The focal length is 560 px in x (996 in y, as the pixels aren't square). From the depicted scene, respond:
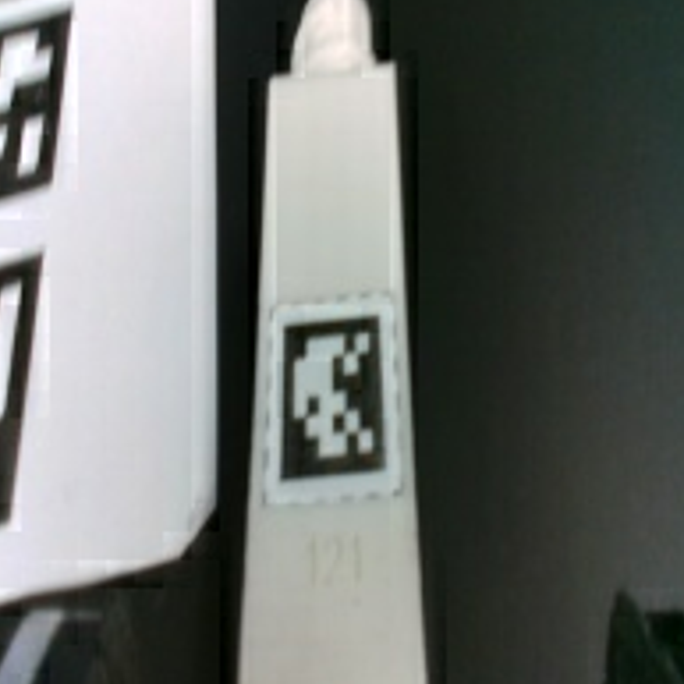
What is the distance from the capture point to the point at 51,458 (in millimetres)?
142

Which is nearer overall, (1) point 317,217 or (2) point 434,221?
(1) point 317,217

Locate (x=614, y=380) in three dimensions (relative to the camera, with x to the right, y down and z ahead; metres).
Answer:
(0.067, 0.005, 0.139)

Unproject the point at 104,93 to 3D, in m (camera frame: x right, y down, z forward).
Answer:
(-0.078, -0.046, 0.185)

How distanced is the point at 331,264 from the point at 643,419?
0.08 m

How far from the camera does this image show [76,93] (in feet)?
0.61

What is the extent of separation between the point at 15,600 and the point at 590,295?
148 mm

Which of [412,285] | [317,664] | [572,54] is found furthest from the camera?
[572,54]

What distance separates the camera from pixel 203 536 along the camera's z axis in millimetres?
132

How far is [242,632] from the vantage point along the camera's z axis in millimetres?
94

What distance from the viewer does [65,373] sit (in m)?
0.15

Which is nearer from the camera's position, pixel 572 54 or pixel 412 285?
pixel 412 285

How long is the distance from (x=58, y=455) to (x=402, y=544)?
0.09m

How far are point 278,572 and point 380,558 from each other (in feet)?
0.06

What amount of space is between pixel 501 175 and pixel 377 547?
0.298ft

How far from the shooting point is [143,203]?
0.552 ft

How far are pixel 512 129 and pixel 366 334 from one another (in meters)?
0.08

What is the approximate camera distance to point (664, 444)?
13.3cm

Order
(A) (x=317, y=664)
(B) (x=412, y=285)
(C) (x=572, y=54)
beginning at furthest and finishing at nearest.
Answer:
(C) (x=572, y=54) → (B) (x=412, y=285) → (A) (x=317, y=664)

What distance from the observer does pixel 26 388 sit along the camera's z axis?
5.88 inches

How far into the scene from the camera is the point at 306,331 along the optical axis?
0.11m

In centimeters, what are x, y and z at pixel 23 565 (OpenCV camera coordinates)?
(-7.6, 3.0, 13.2)
